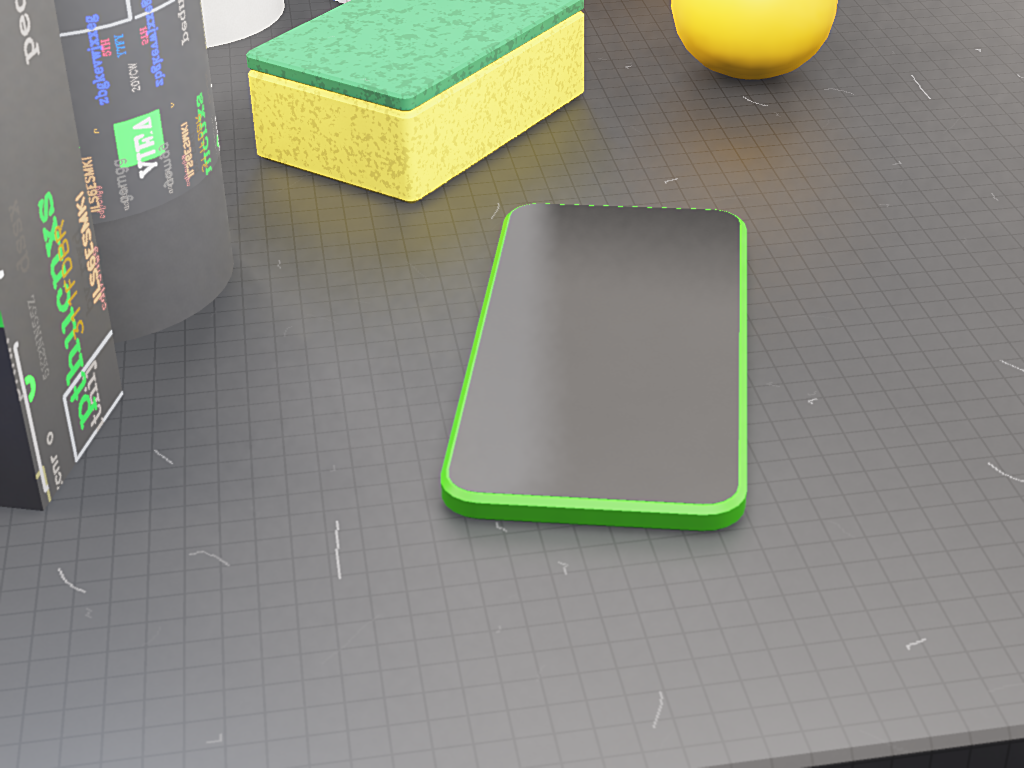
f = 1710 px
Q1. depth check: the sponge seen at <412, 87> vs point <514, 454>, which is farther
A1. The sponge seen at <412, 87>

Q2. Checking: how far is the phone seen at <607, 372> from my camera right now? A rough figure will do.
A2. 0.47 m

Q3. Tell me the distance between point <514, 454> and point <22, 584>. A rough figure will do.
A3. 0.13 m

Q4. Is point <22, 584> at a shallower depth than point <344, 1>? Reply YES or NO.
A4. YES

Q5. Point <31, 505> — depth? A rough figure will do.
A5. 0.44 m

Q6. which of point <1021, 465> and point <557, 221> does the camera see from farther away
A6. Point <557, 221>

